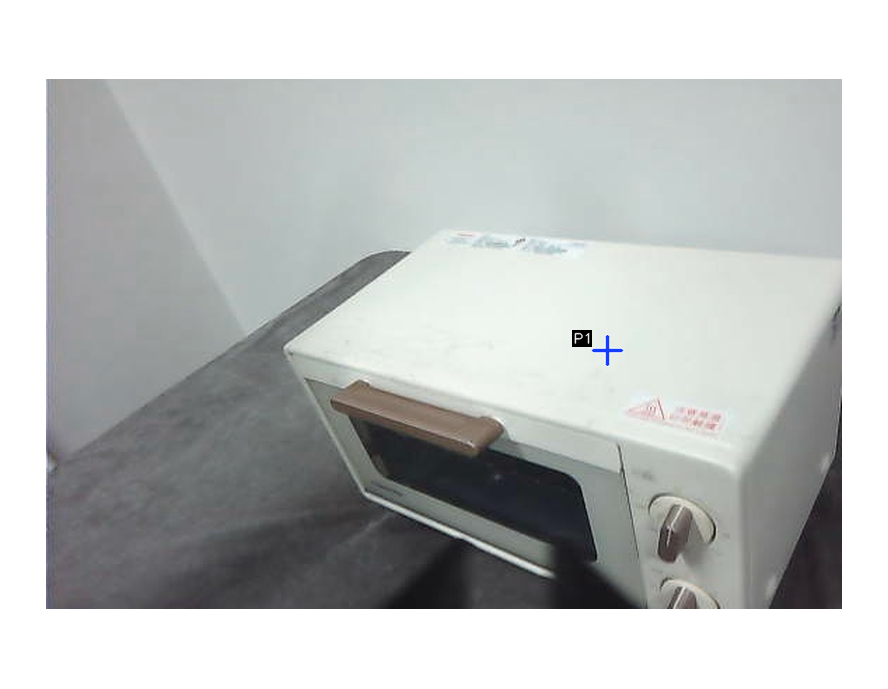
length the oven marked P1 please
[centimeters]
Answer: 39.3 centimeters.
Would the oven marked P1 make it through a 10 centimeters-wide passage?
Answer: No.
